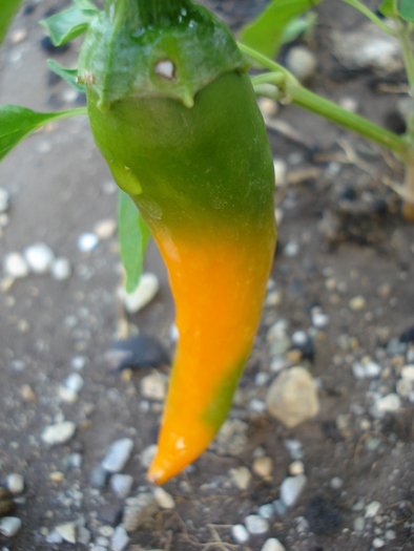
the pepper plant stem seen at (325, 105) grasp width - 5 mm
farthest of the small rock seen at (293, 397) and the green leaf seen at (131, 240) - the small rock
gripper opening for the small rock seen at (293, 397) - 22 mm
lens-to-pepper plant stem seen at (325, 105) distance - 243 mm
